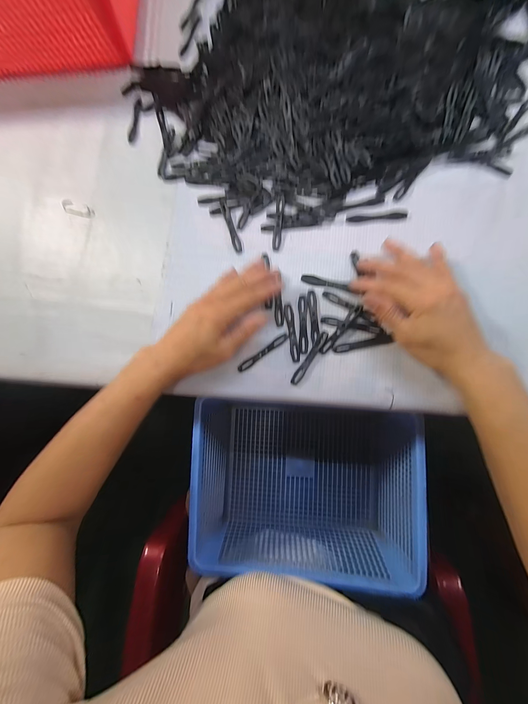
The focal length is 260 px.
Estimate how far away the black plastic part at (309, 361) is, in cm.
29.6
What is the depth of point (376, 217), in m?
0.307
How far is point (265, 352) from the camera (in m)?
0.301
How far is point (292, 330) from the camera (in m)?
0.299
